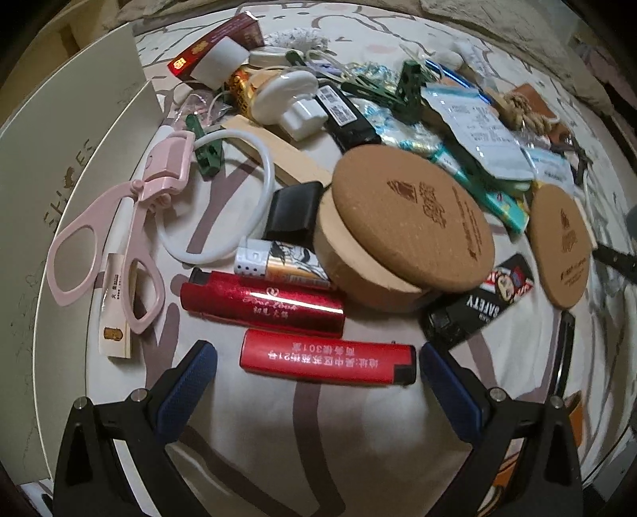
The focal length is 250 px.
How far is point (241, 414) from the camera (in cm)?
10.9
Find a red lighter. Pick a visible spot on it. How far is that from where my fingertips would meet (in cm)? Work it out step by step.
Where the fingertips would meet: at (315, 336), depth ≈ 13.1 cm
Red lighter: at (253, 302), depth ≈ 11.0 cm
Forward = object depth − fingertip depth = 11.0 − 13.1 = -2.1 cm
Right of the fingertips ≈ -2.9 cm
Down from the fingertips ≈ -2.1 cm
Distance = √(forward² + right² + down²) = √((-2.1)² + (-2.9)² + (-2.1)²) = 4.2 cm
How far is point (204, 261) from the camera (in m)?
0.127
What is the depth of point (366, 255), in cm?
9.4
